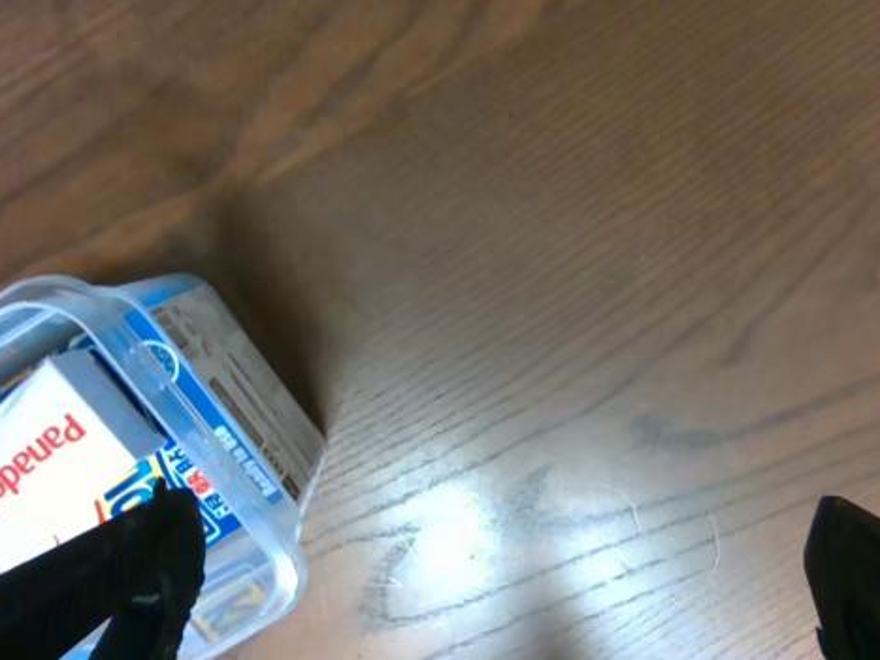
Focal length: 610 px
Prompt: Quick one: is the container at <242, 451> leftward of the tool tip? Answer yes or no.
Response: yes

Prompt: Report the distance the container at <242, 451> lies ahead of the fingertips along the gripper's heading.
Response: approximately 10.6 centimetres

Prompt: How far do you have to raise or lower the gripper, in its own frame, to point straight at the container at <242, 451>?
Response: 6.3 centimetres down

